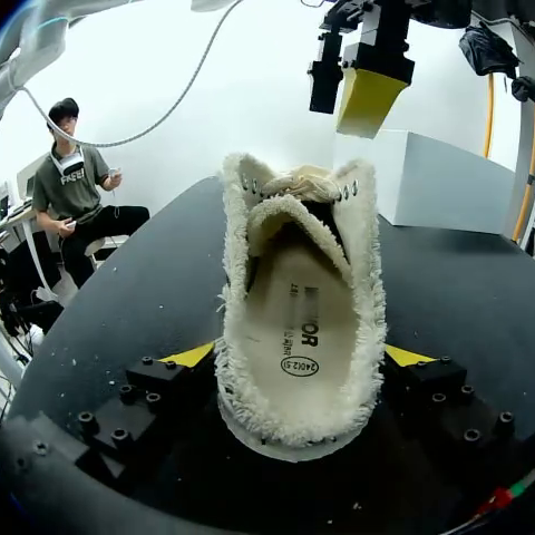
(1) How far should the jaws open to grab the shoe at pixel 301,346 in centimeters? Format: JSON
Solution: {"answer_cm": 6.4}
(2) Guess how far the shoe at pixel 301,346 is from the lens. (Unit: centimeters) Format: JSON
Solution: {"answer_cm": 11.0}
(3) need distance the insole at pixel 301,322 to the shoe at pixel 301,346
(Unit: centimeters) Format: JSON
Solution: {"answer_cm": 1.6}
